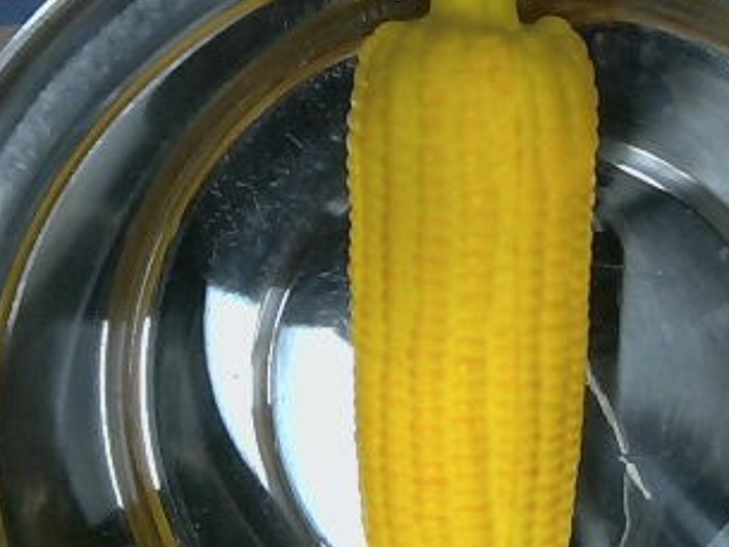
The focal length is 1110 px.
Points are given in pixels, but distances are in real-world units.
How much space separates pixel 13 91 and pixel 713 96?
151 millimetres

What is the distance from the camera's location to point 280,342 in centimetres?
29.2

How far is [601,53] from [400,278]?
0.224 feet

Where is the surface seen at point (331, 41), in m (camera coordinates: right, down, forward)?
(-0.007, -0.052, 0.243)

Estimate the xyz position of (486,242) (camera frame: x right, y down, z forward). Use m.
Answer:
(0.025, -0.006, 0.228)

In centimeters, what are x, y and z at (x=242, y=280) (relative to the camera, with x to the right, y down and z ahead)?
(-3.1, 0.2, 28.4)

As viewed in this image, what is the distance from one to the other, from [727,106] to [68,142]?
0.471ft

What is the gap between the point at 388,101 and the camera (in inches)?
8.92

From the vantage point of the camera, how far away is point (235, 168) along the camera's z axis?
0.269m

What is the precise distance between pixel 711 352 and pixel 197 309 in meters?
0.126

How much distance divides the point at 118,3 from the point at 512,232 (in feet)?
0.298

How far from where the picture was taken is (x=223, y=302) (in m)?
0.284

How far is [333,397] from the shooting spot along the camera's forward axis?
29.3cm

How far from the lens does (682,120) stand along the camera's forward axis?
0.841ft

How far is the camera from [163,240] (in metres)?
0.267

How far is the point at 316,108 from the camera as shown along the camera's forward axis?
264 mm

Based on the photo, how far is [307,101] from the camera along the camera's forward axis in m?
0.262

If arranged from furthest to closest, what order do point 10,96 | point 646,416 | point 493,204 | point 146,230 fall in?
point 646,416 → point 146,230 → point 493,204 → point 10,96

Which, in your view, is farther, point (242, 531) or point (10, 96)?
point (242, 531)

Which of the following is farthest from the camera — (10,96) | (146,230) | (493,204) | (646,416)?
(646,416)

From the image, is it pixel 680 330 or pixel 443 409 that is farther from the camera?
pixel 680 330

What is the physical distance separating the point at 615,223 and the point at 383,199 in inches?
2.79
